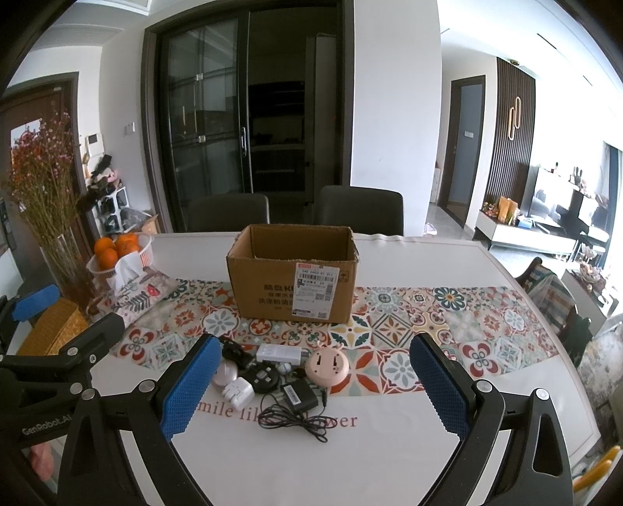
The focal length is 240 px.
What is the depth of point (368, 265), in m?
0.678
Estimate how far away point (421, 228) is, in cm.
173.7
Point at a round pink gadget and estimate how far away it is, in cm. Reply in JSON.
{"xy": [327, 364], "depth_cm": 37.0}
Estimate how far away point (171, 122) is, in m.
1.366
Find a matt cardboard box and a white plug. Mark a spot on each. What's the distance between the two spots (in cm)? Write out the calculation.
Matt cardboard box: at (297, 273), depth ≈ 42.3 cm
White plug: at (238, 392), depth ≈ 31.1 cm
Difference across the image ≈ 19.5 cm
Depth difference = 42.3 − 31.1 = 11.2 cm
Distance = √(difference across the image² + depth difference²) = √(19.5² + 11.2²) = 22.5 cm
